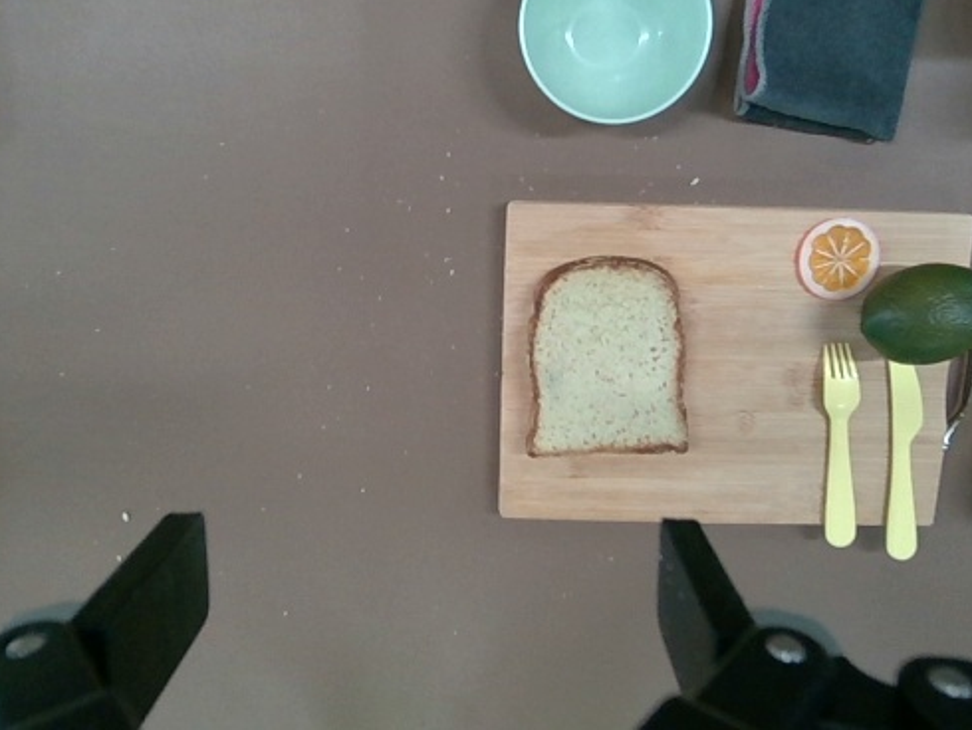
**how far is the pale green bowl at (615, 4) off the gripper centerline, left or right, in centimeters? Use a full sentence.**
The TCP must translate sideways to align with the pale green bowl at (615, 4), by 9.7cm to the right.

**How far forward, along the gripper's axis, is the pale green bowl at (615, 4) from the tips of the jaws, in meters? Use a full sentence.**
Depth-wise, along the approach, the pale green bowl at (615, 4) lies in front of the fingers by 0.366m.

